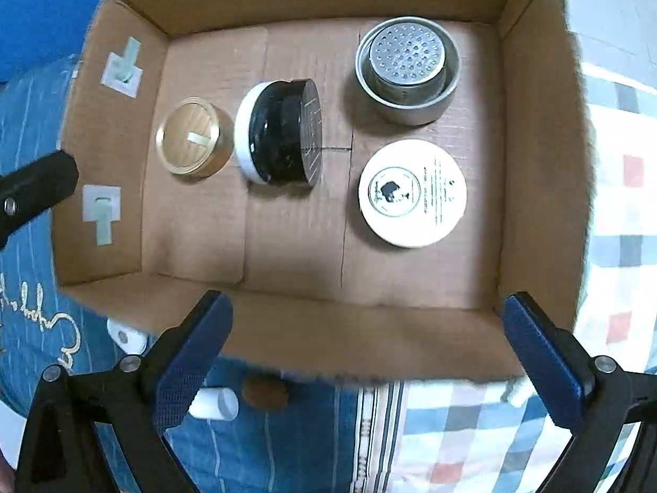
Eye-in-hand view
the location of the white lid at pixel <411, 195> relative to the brown cardboard box at pixel <226, 16>, in camera left/right, up/down, forward/back: 155 millimeters to the right, 164 millimeters down and 38 millimeters back
The translation of the white cylinder at pixel <214, 403> that puts it where the white lid at pixel <411, 195> is, in camera coordinates, is 169 millimeters to the right, 191 millimeters up and 32 millimeters back.
